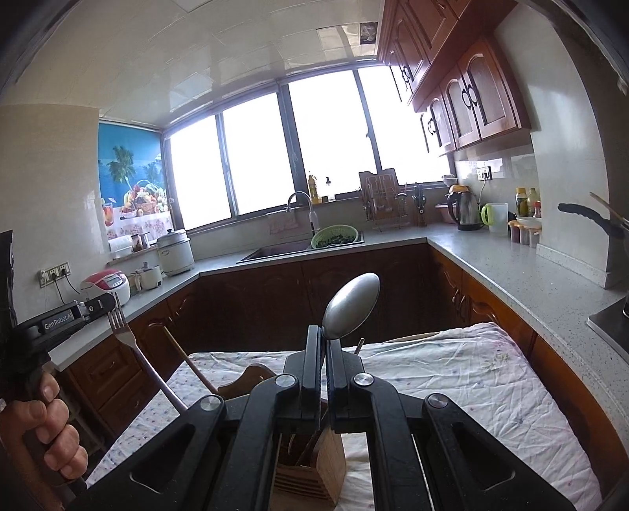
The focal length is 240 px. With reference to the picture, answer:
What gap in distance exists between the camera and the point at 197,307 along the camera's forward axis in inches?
54.11

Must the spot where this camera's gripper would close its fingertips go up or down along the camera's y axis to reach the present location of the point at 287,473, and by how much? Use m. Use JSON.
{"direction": "down", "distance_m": 0.141}

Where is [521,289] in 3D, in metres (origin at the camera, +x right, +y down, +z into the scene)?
(0.468, 0.047, 0.412)

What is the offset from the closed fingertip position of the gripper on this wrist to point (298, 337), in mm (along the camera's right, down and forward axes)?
(-129, 391, 1348)

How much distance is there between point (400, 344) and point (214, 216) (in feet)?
6.532

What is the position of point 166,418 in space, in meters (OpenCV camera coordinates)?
(-0.281, 0.273, 0.315)

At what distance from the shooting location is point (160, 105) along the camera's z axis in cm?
132.5

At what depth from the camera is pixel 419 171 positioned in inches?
64.50

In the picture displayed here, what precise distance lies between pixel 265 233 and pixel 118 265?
115.3cm

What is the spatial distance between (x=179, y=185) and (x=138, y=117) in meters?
0.816

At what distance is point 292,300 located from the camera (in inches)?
55.08

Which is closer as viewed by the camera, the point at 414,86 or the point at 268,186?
the point at 414,86

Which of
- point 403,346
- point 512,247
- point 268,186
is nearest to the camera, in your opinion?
point 403,346

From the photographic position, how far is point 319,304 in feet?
4.523

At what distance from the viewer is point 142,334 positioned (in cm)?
87.6

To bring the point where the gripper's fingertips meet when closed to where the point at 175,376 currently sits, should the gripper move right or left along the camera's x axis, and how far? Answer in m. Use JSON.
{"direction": "left", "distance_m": 0.333}

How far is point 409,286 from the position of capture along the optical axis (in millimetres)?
1230

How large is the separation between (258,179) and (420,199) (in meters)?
1.262

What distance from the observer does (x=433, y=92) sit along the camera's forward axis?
1048mm

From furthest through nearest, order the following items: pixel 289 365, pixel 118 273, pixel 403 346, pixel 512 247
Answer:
pixel 118 273 → pixel 512 247 → pixel 403 346 → pixel 289 365

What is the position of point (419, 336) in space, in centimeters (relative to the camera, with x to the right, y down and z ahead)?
(20.2, 13.5, 44.5)

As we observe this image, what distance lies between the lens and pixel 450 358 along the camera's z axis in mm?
361

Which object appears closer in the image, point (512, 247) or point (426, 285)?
point (512, 247)

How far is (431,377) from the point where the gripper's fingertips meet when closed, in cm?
31.0

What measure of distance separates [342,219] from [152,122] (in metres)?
1.991

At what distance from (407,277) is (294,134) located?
1.356 meters

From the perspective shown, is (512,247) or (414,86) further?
(414,86)
